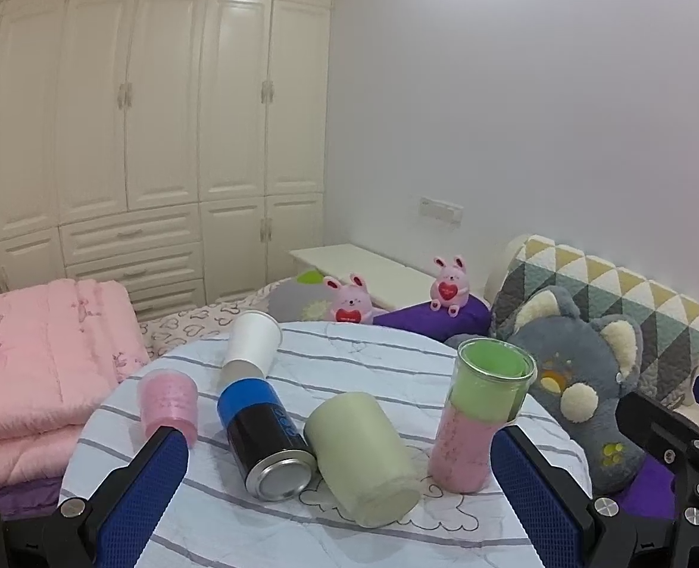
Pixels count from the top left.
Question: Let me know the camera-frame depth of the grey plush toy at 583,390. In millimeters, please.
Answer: 696 millimeters

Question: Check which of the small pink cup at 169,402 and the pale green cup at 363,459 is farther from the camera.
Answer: the small pink cup

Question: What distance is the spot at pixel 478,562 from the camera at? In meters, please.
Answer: 0.215 meters

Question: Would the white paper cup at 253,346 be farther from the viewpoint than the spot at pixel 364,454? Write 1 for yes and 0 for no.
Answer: 1

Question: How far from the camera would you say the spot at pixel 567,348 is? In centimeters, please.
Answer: 77.5 centimeters

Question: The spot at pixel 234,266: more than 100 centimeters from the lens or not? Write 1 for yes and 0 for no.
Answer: 1

